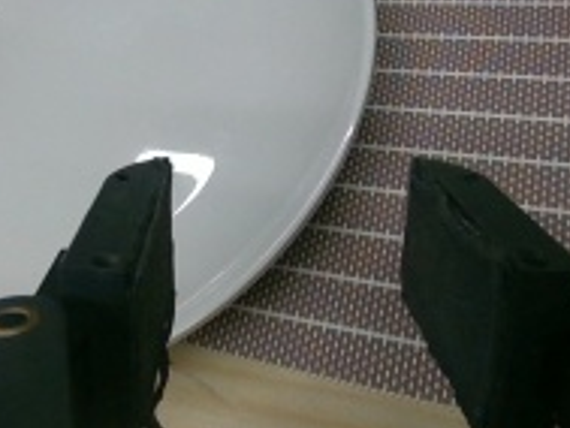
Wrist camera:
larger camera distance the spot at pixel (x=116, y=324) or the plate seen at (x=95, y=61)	the plate seen at (x=95, y=61)
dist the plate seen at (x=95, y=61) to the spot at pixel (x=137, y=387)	168mm
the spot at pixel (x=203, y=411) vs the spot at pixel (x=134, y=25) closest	the spot at pixel (x=203, y=411)
